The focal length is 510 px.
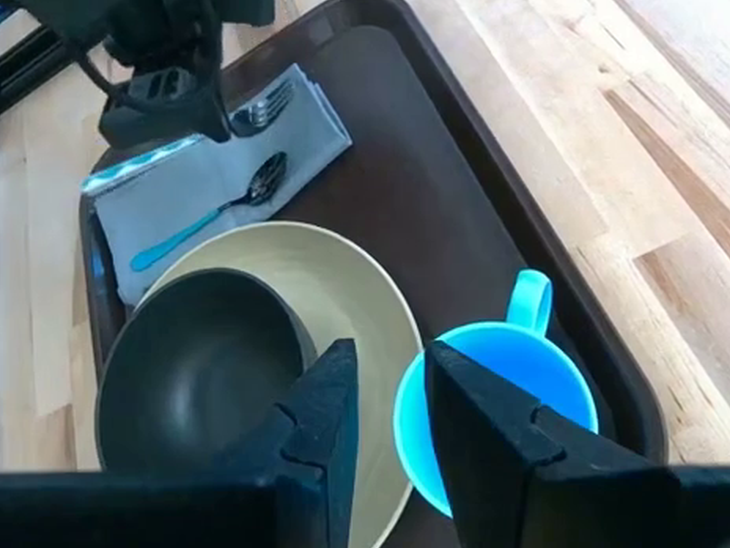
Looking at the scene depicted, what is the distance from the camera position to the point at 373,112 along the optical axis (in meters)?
0.42

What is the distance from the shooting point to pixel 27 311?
502 millimetres

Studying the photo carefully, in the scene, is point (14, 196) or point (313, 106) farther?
point (14, 196)

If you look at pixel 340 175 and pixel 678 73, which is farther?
pixel 340 175

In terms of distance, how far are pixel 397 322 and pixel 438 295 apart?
39 mm

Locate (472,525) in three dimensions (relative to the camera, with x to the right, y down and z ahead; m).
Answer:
(0.017, 0.039, 0.080)

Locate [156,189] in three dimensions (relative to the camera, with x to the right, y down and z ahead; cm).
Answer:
(-19.6, -7.9, 47.3)

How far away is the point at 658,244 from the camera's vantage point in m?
0.31

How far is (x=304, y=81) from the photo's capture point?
44.5cm

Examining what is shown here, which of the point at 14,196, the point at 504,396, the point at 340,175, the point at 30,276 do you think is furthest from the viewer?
the point at 14,196

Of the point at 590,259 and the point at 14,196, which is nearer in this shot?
the point at 590,259

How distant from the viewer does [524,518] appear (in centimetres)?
6.2

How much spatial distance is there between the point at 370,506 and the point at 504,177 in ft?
0.73

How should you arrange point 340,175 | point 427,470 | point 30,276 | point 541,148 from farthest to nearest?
point 30,276 > point 340,175 > point 541,148 > point 427,470

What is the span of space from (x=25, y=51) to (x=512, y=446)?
2.562ft

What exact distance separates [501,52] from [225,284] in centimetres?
26.8

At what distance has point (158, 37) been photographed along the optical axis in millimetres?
303

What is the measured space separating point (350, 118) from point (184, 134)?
0.540 ft

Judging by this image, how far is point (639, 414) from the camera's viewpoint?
27.0 centimetres

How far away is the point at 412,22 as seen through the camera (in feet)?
1.35

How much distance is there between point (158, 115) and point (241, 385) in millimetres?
182

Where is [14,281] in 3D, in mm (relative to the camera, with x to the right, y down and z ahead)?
(-369, 7, 524)

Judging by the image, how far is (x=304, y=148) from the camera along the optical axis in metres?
0.42
